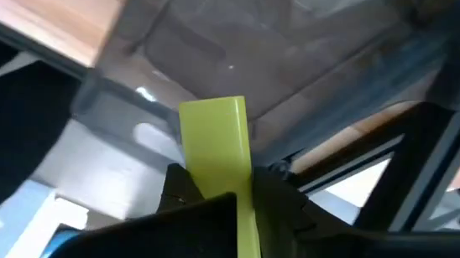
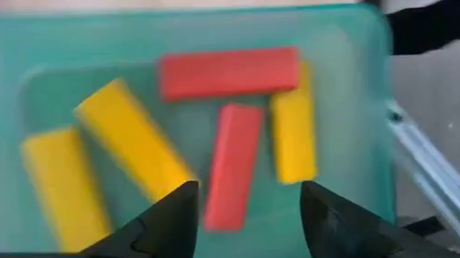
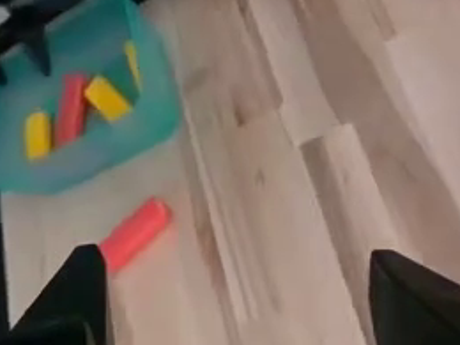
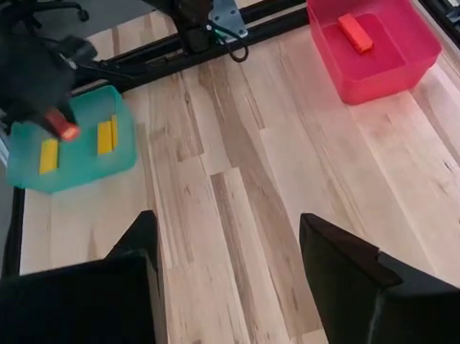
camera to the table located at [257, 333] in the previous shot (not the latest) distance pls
Maybe 41.3 centimetres.
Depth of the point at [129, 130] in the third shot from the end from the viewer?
15.4 centimetres.
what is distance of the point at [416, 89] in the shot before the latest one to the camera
Maybe 40.6 centimetres.
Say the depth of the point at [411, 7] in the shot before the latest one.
Roughly 42.7 centimetres.
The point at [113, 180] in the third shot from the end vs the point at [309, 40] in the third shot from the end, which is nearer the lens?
The point at [113, 180] in the third shot from the end is closer to the camera.
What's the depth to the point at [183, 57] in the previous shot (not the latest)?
The camera is 52.8 centimetres from the point at [183, 57] in the previous shot (not the latest).
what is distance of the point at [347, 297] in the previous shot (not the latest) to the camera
Its depth is about 38.7 centimetres.
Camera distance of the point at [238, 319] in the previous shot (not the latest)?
Maybe 42.4 centimetres.
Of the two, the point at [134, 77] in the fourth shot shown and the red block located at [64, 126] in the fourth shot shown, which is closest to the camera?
the red block located at [64, 126] in the fourth shot shown
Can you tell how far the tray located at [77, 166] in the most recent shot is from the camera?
Somewhere near 48.4 centimetres.
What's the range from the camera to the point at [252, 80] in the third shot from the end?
It's about 16.2 centimetres away.
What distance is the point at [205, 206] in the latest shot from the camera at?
The depth is 44.1 centimetres.
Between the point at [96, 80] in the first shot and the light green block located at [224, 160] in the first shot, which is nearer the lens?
I'd say the light green block located at [224, 160] in the first shot.
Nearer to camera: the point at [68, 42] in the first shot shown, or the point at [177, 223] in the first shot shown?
The point at [177, 223] in the first shot shown, by the look of it.
